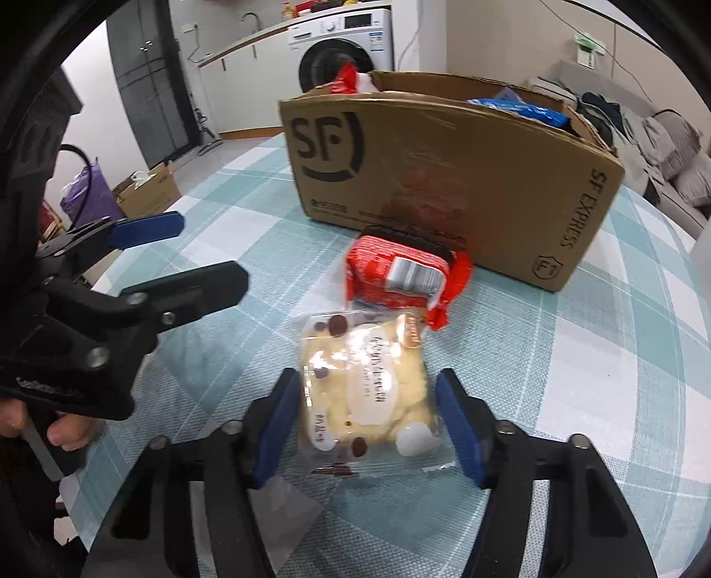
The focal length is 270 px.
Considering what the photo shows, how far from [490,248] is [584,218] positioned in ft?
0.209

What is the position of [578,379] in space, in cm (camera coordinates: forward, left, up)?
(12.7, -12.9, -4.4)

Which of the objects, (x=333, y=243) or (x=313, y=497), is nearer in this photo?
(x=313, y=497)

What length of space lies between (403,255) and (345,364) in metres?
0.063

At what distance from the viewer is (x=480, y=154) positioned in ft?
0.365

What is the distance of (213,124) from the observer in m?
2.054

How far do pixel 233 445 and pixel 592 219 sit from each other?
0.601 ft

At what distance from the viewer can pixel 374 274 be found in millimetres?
137

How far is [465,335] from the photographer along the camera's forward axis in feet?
0.503

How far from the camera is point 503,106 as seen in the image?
10.0cm

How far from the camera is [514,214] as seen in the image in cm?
12.8

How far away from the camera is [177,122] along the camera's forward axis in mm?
1707

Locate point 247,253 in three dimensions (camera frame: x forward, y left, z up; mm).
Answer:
(211, 102, 46)

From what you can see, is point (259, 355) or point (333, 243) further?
point (333, 243)

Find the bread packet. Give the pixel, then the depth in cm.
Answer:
(367, 391), 11.1 cm

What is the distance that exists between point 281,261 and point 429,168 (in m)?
0.127

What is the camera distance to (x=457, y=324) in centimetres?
15.8

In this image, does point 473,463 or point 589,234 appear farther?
point 589,234
